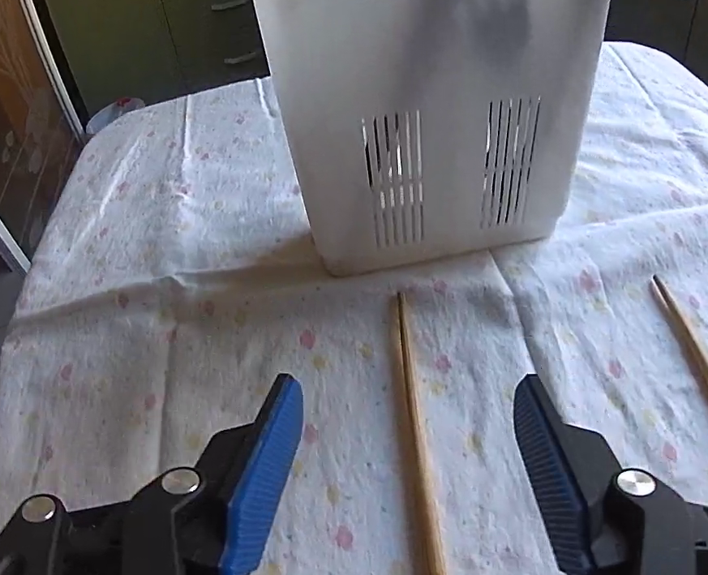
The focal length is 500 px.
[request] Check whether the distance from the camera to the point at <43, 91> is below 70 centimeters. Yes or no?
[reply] no
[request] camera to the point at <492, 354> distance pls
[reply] It's roughly 22.5 centimeters from the lens.
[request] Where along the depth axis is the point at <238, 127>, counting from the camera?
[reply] 38.3 centimeters from the camera.
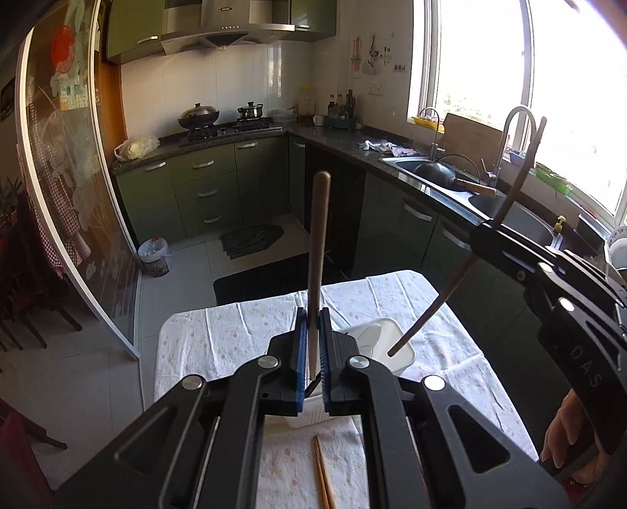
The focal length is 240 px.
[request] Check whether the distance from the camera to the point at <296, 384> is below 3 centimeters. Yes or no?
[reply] no
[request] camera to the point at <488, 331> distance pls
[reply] It's roughly 60.0 centimeters from the lens.
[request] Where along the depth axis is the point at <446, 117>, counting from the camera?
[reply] 103.7 centimeters from the camera.
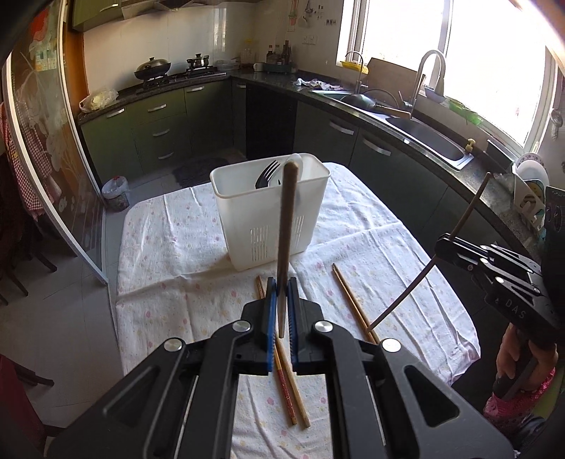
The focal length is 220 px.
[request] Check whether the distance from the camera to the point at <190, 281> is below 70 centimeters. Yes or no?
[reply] yes
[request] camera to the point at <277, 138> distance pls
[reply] It's roughly 127.5 centimeters from the lens.
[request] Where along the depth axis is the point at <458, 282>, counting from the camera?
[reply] 57.0 centimeters from the camera.
